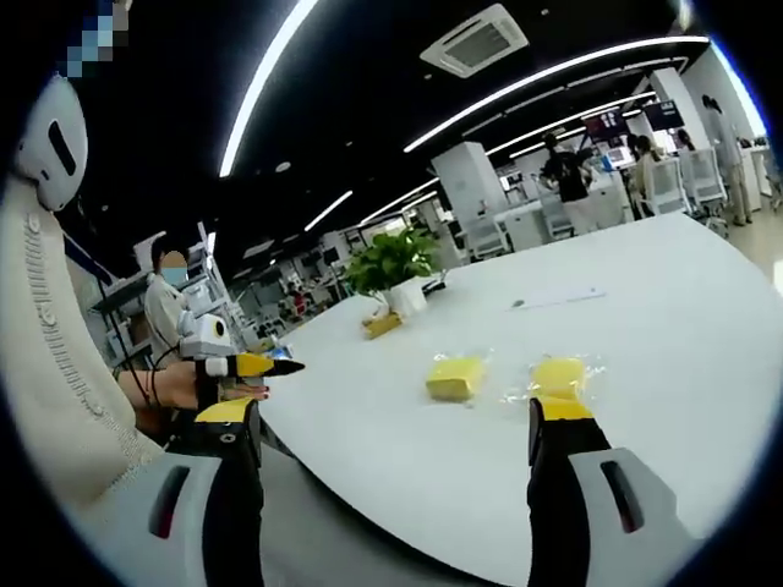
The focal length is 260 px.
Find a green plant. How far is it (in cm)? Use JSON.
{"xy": [400, 257], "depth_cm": 93.5}
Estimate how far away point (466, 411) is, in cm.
36.7
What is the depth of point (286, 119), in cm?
226.4
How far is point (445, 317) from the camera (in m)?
0.808
